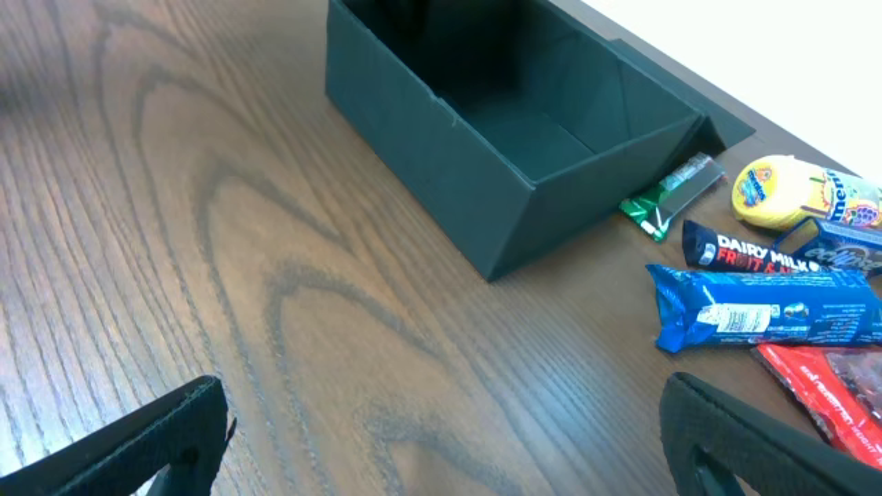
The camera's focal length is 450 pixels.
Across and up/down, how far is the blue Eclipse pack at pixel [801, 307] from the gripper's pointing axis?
Right by 0.22 m and down by 0.07 m.

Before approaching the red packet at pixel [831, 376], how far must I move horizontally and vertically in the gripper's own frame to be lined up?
Right by 0.22 m and down by 0.10 m.

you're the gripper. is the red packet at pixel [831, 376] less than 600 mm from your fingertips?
Yes.

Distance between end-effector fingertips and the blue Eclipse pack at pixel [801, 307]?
Roughly 0.28 m.

